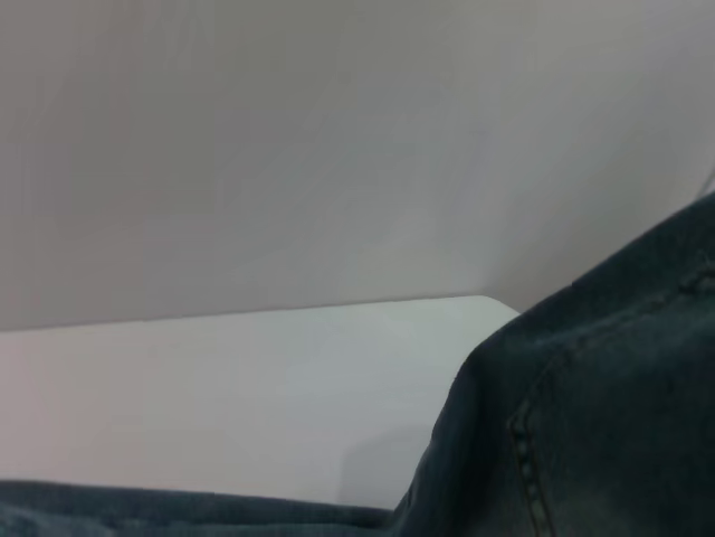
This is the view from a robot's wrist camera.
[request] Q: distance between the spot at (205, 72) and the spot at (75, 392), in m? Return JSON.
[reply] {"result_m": 0.163}
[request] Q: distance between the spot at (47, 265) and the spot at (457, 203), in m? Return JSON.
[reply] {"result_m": 0.345}
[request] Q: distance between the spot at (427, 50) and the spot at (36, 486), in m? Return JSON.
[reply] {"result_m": 0.334}
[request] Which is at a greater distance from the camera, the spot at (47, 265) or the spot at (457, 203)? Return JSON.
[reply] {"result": "spot at (457, 203)"}
